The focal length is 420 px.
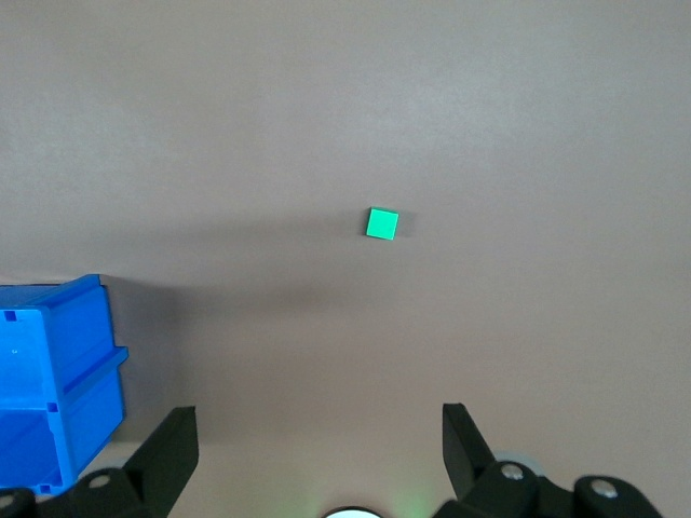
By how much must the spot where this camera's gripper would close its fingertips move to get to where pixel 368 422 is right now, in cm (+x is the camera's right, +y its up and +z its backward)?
(4.3, -19.2, -48.5)

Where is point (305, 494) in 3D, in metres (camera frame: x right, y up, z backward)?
(-0.072, -0.389, -0.688)

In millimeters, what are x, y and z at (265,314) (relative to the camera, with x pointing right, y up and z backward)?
(-122, -79, -614)

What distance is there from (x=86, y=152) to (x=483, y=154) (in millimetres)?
537

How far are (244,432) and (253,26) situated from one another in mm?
588

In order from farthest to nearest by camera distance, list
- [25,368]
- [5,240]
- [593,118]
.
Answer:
1. [25,368]
2. [5,240]
3. [593,118]

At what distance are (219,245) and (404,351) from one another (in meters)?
0.308

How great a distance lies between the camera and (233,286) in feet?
1.989

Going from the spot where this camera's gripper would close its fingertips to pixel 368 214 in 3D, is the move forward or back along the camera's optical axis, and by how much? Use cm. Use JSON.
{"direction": "forward", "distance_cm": 40.8}

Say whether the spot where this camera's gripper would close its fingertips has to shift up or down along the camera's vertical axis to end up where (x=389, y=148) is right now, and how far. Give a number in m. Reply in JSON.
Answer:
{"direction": "up", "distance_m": 0.208}

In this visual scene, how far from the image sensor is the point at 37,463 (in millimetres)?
563

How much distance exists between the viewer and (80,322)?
0.551 meters

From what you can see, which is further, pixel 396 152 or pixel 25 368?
pixel 25 368

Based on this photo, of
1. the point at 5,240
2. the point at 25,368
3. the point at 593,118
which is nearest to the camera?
the point at 593,118

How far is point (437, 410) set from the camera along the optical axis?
0.638 m

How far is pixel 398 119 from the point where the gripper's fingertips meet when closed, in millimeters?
454

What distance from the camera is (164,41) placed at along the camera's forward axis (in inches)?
20.88

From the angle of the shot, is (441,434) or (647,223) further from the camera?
(441,434)

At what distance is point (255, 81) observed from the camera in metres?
0.537

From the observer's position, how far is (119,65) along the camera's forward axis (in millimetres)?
540

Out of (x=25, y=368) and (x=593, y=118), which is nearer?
(x=593, y=118)

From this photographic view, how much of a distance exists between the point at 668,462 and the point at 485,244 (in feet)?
1.505

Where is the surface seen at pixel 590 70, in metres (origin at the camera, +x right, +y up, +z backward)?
(0.301, 0.236, -0.514)

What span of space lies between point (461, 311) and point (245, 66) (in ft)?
1.447

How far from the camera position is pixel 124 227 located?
0.593 m

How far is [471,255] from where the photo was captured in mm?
578

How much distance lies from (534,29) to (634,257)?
0.329 metres
